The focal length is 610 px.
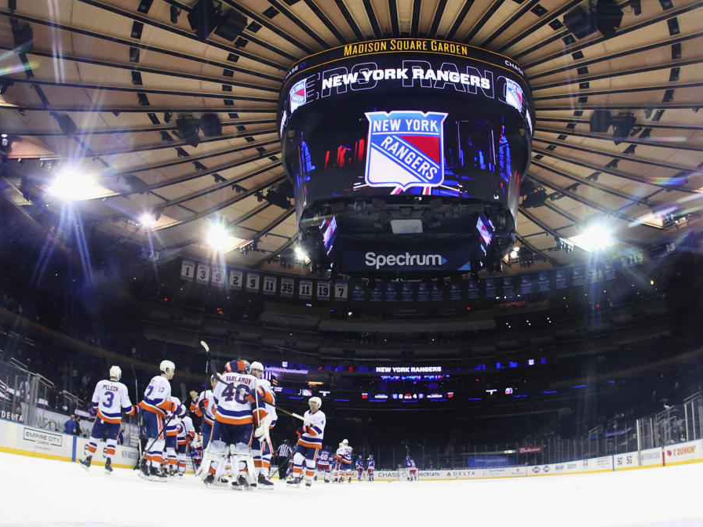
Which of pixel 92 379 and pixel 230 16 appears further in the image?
pixel 92 379

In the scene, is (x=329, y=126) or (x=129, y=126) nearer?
(x=329, y=126)

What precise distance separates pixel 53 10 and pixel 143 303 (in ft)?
87.0

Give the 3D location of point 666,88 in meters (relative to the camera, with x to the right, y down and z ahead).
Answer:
(8.16, -4.54, 15.79)

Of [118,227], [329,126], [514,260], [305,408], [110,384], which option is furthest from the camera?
[305,408]

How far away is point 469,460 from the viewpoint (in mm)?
33807

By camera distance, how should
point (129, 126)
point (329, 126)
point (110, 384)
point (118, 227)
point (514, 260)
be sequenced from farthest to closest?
point (514, 260) > point (118, 227) > point (129, 126) > point (329, 126) > point (110, 384)

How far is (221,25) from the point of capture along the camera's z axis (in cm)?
1354

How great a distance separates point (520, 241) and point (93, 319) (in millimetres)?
23913

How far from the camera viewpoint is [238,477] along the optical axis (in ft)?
31.9

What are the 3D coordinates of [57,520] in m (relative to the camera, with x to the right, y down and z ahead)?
(-1.78, 1.56, 3.68)

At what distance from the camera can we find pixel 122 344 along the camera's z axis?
35.8m

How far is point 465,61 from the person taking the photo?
14769 millimetres

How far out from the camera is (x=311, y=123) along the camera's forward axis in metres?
15.3

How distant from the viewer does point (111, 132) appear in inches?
724

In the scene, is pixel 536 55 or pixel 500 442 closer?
pixel 536 55

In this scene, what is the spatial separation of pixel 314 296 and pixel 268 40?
27182 mm

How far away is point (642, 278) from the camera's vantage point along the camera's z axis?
36976 millimetres

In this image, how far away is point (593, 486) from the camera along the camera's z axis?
8.67 meters

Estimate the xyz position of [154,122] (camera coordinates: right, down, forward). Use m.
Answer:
(-5.82, -4.15, 17.91)

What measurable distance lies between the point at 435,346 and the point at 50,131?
3095 centimetres

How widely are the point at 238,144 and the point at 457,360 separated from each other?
28756mm

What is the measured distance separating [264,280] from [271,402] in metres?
28.4
